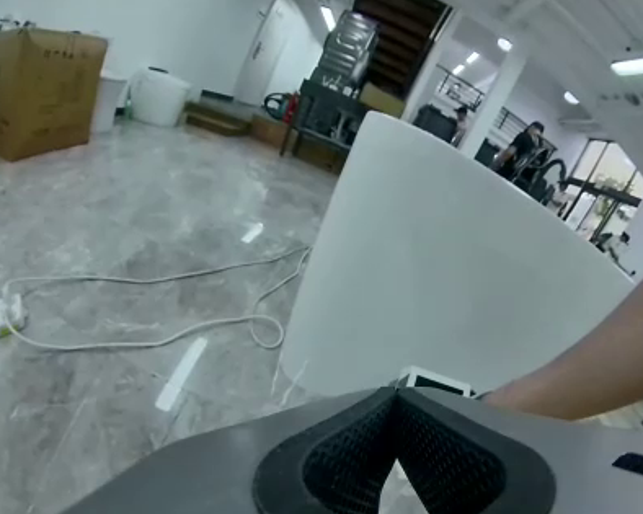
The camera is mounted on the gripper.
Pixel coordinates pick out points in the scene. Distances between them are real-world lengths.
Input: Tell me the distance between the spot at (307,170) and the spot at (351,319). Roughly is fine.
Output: 243 centimeters.
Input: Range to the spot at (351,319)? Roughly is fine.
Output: 43 centimeters.
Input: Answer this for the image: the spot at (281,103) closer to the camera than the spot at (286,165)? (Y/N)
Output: N.
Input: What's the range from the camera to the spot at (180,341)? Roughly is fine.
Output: 55 centimeters.
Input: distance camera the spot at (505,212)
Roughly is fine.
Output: 29 centimeters.
